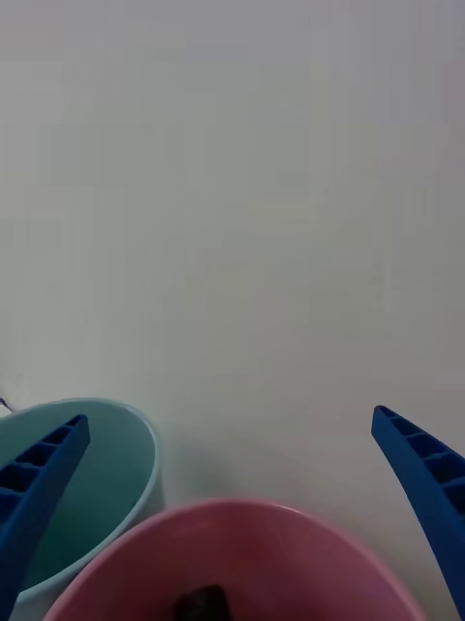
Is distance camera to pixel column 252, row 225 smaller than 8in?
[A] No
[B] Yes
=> A
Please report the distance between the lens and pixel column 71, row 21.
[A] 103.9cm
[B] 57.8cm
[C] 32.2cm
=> C
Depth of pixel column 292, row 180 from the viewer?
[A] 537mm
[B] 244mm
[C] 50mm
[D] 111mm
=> B
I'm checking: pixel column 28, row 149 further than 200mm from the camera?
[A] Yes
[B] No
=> A
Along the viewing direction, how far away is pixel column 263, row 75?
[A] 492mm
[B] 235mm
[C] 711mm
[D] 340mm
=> B
